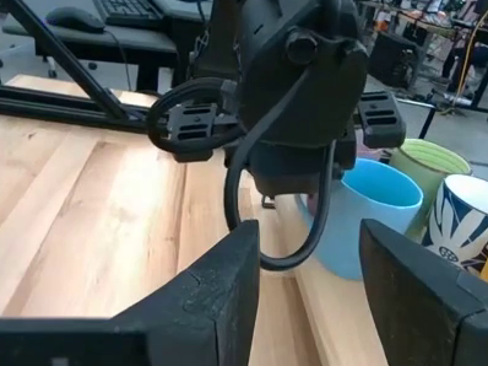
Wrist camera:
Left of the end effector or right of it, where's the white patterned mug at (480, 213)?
Going by the photo, right.
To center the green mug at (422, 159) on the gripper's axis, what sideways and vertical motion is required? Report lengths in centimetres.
It's 15.7 centimetres right and 9.8 centimetres down in the gripper's frame.
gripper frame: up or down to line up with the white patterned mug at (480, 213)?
The gripper should go down.
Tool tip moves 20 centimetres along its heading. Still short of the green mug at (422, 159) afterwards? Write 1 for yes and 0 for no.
1
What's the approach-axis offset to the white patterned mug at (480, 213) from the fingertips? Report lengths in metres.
About 0.225 metres, forward only.
